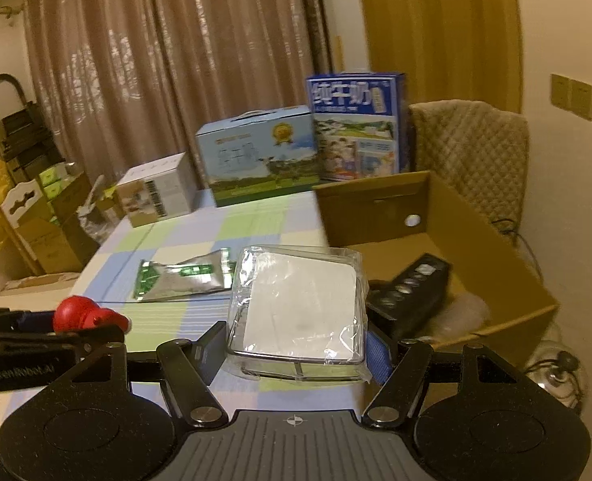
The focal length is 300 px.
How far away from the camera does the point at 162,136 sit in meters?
1.542

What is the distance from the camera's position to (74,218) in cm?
111.0

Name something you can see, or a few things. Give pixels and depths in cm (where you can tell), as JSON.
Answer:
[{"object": "open cardboard box", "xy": [476, 234], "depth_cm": 36.4}, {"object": "clear plastic wrapper", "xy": [298, 295]}, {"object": "long black box", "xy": [412, 290], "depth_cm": 33.3}]

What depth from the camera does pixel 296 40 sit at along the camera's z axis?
124.5 cm

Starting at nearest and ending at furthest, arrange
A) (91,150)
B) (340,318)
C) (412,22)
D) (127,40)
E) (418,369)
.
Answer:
(418,369)
(340,318)
(412,22)
(127,40)
(91,150)

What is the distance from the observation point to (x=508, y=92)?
66.7 centimetres

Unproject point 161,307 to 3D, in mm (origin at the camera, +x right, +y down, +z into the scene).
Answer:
(-237, 116, 490)

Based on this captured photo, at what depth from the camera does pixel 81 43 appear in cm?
112.6

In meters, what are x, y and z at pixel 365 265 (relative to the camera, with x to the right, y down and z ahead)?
(0.117, 0.042, 0.502)

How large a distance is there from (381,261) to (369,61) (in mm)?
523

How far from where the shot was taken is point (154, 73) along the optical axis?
51.45 inches

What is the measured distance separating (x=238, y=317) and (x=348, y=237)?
0.428 meters

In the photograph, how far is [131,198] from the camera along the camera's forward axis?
0.701 metres

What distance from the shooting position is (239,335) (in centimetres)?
12.4

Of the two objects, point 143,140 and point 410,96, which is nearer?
point 410,96

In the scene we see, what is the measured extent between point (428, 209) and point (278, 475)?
546mm

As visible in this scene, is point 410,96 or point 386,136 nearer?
point 386,136

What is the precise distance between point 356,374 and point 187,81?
1.641 m
